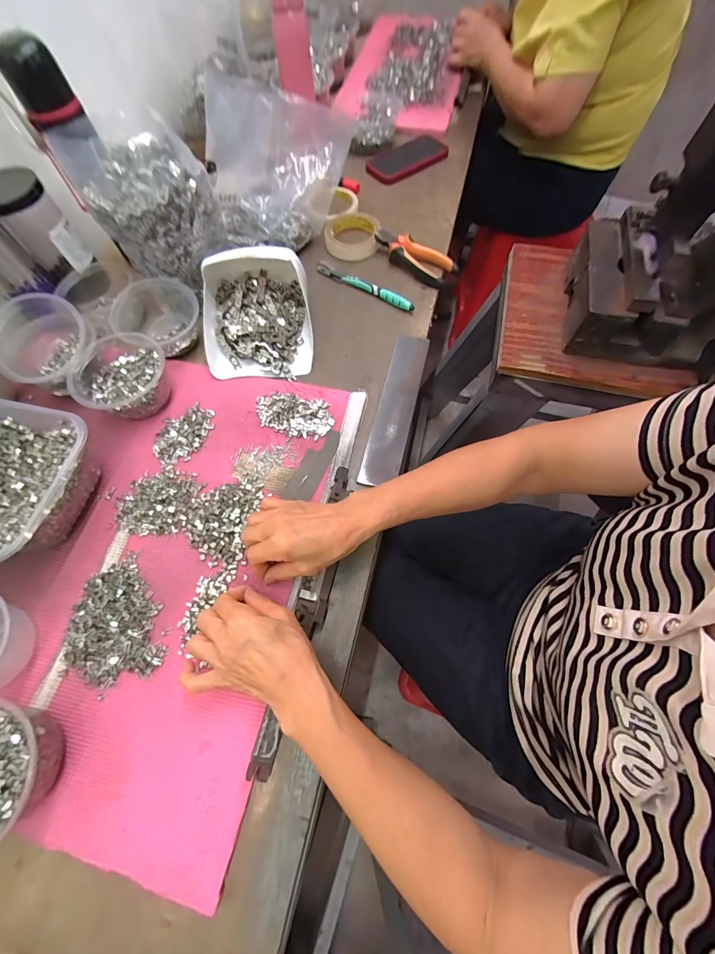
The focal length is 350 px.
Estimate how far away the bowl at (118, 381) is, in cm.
47.2
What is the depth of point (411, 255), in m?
0.58
